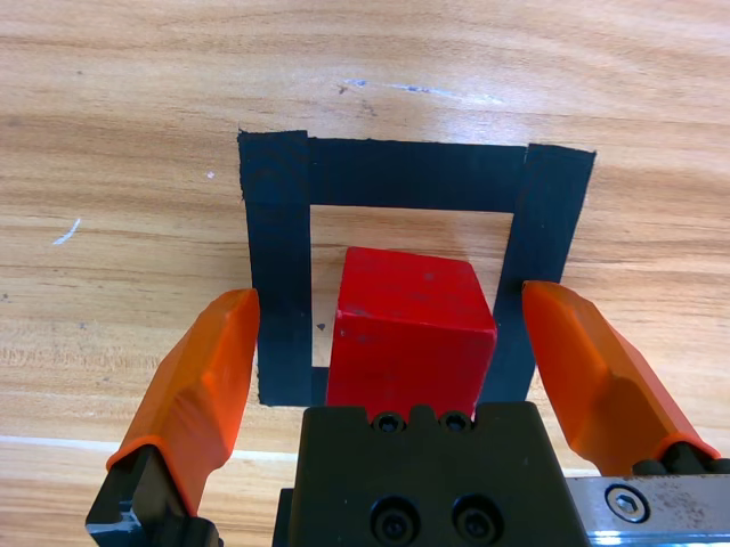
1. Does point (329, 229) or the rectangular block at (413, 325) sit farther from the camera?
Point (329, 229)
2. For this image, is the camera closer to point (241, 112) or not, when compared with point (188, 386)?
No
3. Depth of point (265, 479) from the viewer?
Roughly 19.6cm
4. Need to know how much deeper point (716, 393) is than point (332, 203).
Roughly 3.0cm
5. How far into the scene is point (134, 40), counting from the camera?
Roughly 11.8cm
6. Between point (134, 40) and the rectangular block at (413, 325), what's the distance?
Roughly 10.5cm
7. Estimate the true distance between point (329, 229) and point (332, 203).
Roughly 0.9cm
